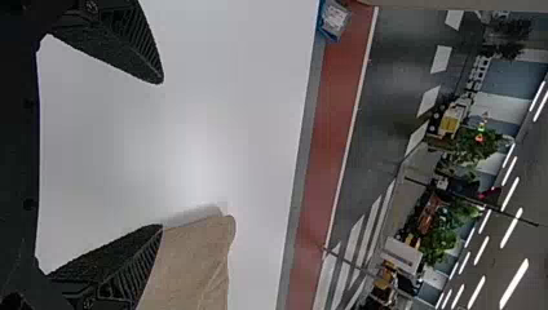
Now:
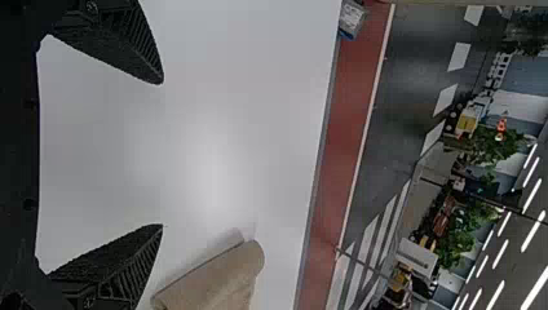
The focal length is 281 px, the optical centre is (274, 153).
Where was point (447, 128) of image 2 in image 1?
[431, 129]
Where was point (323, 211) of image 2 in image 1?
[310, 211]
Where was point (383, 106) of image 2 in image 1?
[367, 108]
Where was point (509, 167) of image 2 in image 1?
[489, 166]
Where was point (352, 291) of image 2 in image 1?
[338, 290]
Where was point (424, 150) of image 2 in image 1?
[408, 150]
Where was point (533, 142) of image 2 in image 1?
[511, 142]
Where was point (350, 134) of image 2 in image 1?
[336, 136]
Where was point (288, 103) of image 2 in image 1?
[265, 108]
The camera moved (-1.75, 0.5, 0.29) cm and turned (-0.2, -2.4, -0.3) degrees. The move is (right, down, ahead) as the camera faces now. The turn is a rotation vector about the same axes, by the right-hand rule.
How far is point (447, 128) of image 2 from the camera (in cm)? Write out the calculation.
Same point in image 1: (431, 129)
Lens distortion: small
With the camera's turn undone = (431, 129) rotated by (0.2, 2.4, 0.3) degrees = (447, 128)
Disparity in x = 447 - 447 = 0 px, too small to triangulate
Estimated depth ≈ 762.6 cm
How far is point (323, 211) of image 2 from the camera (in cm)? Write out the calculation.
Same point in image 1: (310, 211)
Lens distortion: small
With the camera's turn undone = (310, 211) rotated by (0.2, 2.4, 0.3) degrees = (322, 211)
Disparity in x = 322 - 323 = -1 px, too small to triangulate
Estimated depth ≈ 287.2 cm
